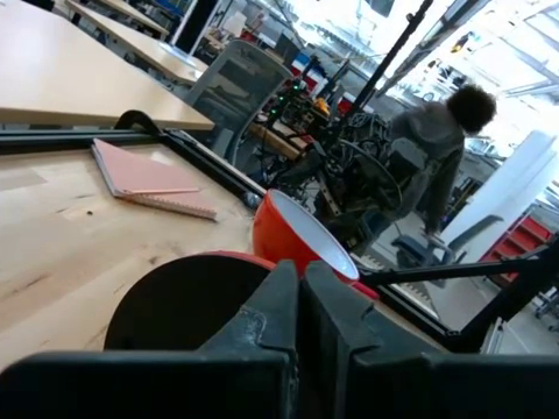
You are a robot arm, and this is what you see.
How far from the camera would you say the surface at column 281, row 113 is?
Roughly 245.0cm.
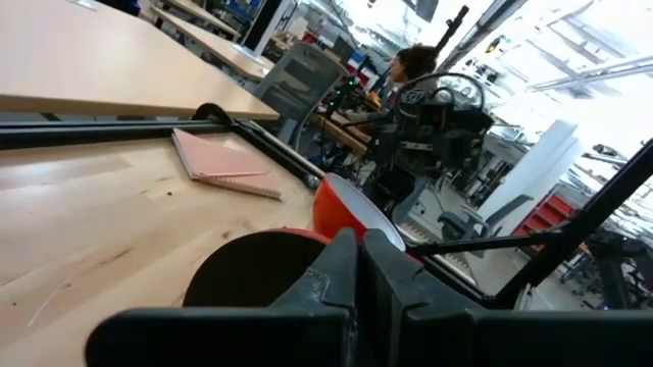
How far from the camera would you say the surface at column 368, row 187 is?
Roughly 74.3cm.
